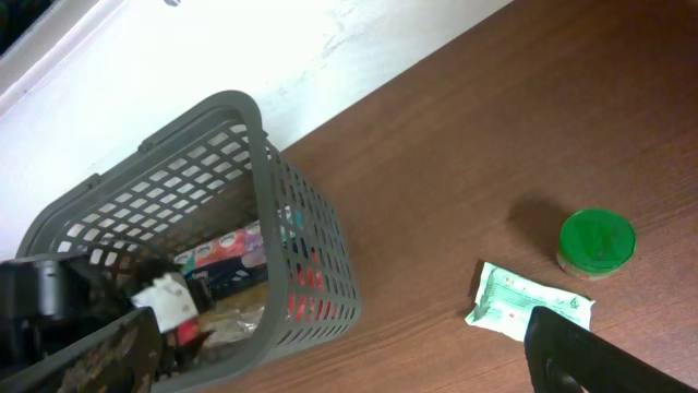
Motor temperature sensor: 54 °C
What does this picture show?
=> It shows a grey basket of assorted items on a brown wooden surface, with a small packet and a green-lidded container nearby.
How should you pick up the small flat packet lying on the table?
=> Pinch it gently by an edge.
I'm trying to figure out how much farther back pixel (556,157) is than the basket at (262,197). Any idea?
=> 0.163m
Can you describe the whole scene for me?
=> A grey plastic basket holding several packaged items stands on a brown wooden surface next to a white wall. To its right, a pale green packet and a small round container with a green lid lie out in the open. Dark gripper parts show at the bottom of the view.
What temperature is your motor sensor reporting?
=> My motor temperature sensor reads 54 °C.
Determine the distance from pixel (640,15) to the basket at (262,197).
=> 0.589m
